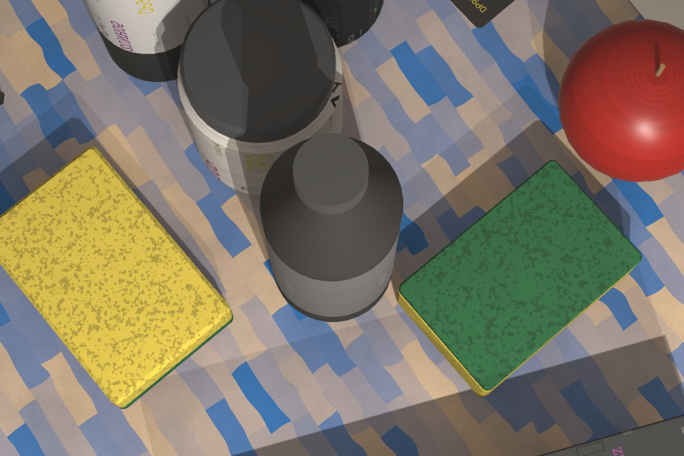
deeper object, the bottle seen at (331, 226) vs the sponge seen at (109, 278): the sponge
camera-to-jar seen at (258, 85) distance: 60.1 cm
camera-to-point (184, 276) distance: 65.4 cm
